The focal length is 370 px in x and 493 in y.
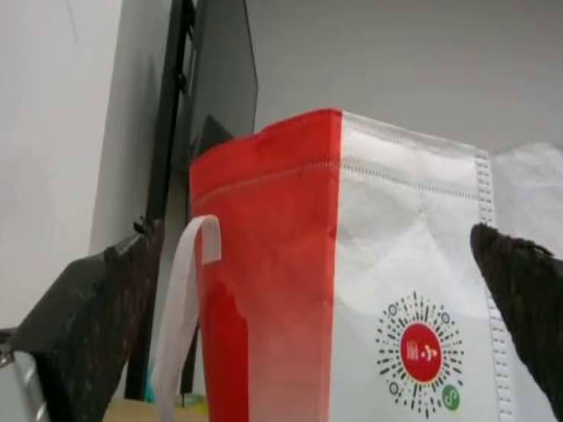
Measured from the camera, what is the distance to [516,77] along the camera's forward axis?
104.39 inches

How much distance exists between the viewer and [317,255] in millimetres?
196

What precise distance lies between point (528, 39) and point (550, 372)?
3323 millimetres

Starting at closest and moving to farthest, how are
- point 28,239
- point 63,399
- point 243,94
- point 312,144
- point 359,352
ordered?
1. point 63,399
2. point 359,352
3. point 312,144
4. point 28,239
5. point 243,94

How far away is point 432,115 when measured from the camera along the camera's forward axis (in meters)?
2.617

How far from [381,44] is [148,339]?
205.6 cm

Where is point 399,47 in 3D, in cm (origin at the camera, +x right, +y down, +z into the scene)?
(77.5, -80.5, 242.1)

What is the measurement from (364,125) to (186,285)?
5.33 inches

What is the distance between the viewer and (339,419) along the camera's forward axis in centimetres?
17.4

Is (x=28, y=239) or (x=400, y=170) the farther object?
(x=28, y=239)

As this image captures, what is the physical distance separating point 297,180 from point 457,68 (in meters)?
2.697

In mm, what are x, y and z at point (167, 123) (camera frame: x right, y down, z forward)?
(-312, -180, 1012)

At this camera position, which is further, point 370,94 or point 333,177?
point 370,94

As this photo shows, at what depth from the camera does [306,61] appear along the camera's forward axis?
2319 millimetres

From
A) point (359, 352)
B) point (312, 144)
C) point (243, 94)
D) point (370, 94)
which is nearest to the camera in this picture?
point (359, 352)

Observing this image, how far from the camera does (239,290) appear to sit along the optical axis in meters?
0.222

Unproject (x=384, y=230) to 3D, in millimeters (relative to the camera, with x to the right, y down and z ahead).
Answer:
(57, 8, 199)

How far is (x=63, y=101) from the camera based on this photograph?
895mm

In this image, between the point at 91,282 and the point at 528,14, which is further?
the point at 528,14

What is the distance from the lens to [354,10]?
2399 millimetres

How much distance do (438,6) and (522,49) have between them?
76.5 cm

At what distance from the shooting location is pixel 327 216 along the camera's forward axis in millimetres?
199

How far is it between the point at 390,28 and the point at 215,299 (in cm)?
248.3
